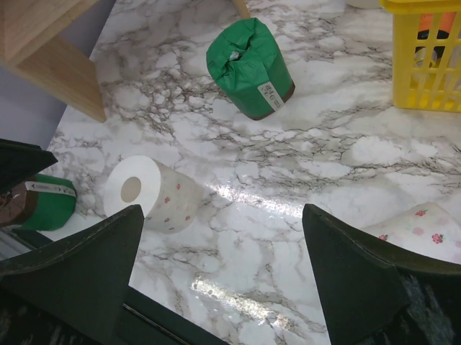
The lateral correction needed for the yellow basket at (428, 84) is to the right.
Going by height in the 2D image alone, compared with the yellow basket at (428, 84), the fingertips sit lower.
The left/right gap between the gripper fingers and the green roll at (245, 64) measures 1.1 in right.
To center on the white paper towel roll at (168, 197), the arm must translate left.
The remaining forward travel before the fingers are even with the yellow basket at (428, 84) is 8.1 in.
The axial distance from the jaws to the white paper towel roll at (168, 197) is 6.3 in.
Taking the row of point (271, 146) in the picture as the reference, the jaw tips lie below it.
